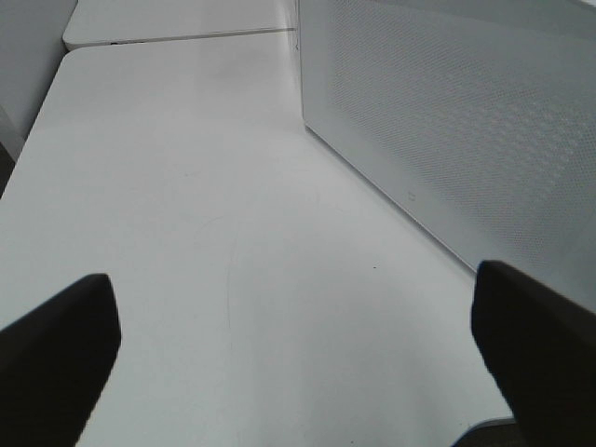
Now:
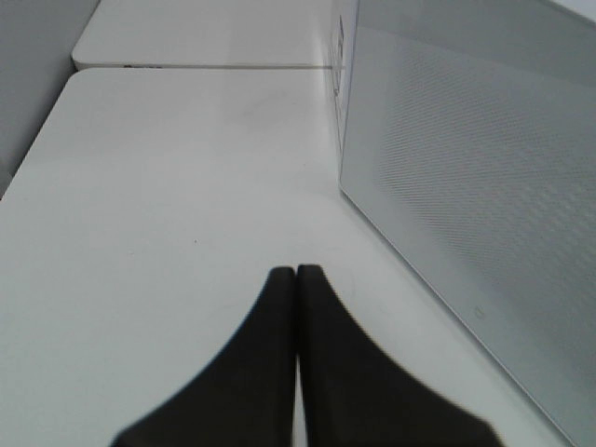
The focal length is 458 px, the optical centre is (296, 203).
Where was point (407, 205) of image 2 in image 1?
[353, 122]
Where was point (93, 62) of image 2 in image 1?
[82, 43]
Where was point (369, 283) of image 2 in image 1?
[330, 192]
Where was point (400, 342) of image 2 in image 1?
[356, 230]
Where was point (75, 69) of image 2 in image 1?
[67, 50]
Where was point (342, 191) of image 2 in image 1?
[306, 126]
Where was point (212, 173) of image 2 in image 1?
[196, 123]
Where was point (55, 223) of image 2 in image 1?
[67, 172]
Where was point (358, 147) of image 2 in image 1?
[312, 82]
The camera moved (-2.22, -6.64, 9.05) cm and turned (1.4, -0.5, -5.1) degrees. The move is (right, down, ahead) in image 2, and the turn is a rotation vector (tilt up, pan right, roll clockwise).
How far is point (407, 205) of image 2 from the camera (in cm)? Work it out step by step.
In image 1: (353, 122)
Lens distortion: small
Without the rotation = (353, 122) rotated by (-1.4, 0.5, 5.1) degrees = (363, 139)
Shift in y = 139 − 205 = -66 px
Pixels from centre = 139 − 203 = -64 px
Depth = (focal length × move down − pixels from centre × move ahead) ÷ shift = (458 × (-6.64) − (-64) × 9.05) ÷ (-66) = (-3041.12 − (-579.2)) ÷ (-66) = -2461.92 ÷ (-66) = 37.3 cm
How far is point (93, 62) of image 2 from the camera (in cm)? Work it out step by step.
In image 1: (82, 43)
Lens distortion: small
Without the rotation = (82, 43) rotated by (-1.4, 0.5, 5.1) degrees = (103, 38)
Shift in y = 38 − 62 = -24 px
Pixels from centre = 38 − 203 = -165 px
Depth = (focal length × move down − pixels from centre × move ahead) ÷ shift = (458 × (-6.64) − (-165) × 9.05) ÷ (-24) = (-3041.12 − (-1493.25)) ÷ (-24) = -1547.87 ÷ (-24) = 64.5 cm
